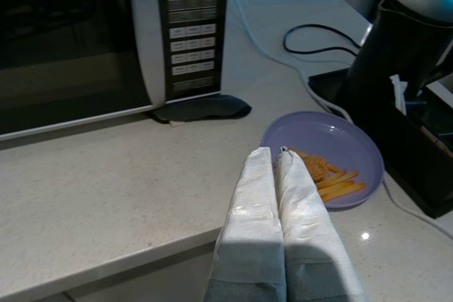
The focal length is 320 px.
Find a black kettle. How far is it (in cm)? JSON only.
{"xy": [417, 26], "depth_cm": 43.7}
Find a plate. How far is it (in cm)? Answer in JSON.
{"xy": [315, 132], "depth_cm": 54.9}
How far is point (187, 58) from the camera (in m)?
0.469
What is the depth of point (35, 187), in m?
0.431
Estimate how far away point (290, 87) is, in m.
0.637
